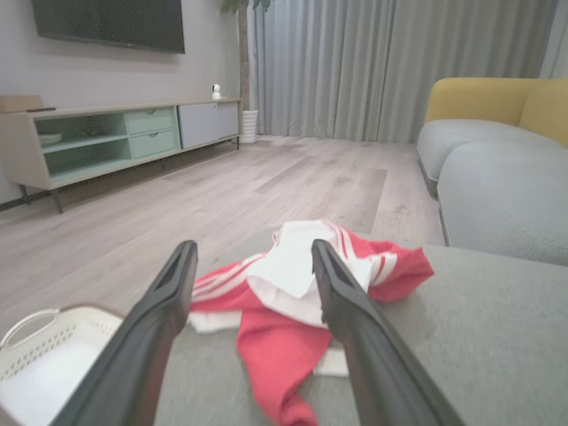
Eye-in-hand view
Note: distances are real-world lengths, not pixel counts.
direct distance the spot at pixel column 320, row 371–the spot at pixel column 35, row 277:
1107 mm
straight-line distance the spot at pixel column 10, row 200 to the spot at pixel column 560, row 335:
2115 mm
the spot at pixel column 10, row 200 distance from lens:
1429 mm
